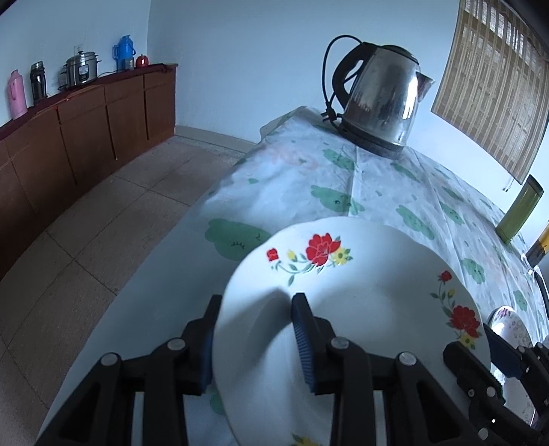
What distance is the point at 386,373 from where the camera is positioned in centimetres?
5.9

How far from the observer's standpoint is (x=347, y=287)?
139mm

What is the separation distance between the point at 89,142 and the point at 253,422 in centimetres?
177.7

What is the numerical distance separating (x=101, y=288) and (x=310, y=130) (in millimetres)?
1112

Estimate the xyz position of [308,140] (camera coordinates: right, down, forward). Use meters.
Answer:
(0.059, -0.141, 0.373)

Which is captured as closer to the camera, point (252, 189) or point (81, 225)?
point (252, 189)

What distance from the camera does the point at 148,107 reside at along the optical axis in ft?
5.09

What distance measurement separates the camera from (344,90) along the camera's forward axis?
44.5 centimetres

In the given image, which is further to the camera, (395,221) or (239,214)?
(395,221)

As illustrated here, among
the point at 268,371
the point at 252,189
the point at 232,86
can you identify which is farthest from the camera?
the point at 232,86

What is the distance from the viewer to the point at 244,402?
0.212ft

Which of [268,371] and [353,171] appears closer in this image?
[268,371]

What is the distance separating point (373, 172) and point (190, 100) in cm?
203.1

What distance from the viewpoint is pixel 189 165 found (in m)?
1.70

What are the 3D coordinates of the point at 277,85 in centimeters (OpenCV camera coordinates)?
(4.1, -104.8, 152.6)

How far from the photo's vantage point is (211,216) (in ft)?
0.64

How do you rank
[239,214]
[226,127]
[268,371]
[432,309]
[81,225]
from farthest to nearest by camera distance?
[226,127] > [81,225] > [239,214] > [432,309] > [268,371]

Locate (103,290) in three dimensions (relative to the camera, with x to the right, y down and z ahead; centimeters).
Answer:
(-82.0, 30.8, 84.0)

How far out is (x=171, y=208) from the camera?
1.32 metres

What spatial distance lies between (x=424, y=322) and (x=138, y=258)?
121.4 cm

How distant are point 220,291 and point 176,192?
4.807ft

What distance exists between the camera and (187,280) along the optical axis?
0.475ft

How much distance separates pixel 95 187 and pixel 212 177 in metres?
0.93
